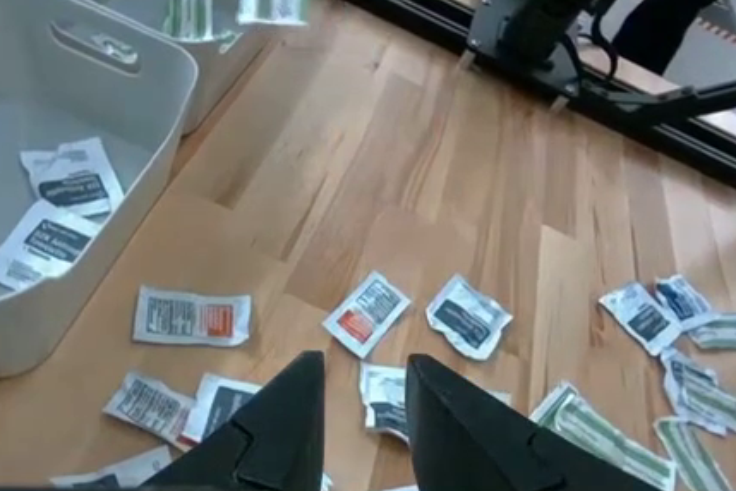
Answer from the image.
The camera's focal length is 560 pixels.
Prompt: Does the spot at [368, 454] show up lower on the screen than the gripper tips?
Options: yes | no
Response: yes

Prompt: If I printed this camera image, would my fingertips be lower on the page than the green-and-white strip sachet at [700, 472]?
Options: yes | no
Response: no

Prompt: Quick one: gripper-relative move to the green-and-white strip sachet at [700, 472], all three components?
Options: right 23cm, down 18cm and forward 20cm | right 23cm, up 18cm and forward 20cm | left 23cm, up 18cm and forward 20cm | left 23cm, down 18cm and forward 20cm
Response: right 23cm, down 18cm and forward 20cm

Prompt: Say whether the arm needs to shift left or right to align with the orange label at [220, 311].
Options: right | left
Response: left

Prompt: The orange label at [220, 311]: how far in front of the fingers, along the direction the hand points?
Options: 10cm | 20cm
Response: 20cm

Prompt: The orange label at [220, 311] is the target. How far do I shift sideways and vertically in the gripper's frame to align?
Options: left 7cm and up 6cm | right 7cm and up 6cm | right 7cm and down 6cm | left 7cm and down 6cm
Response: left 7cm and down 6cm

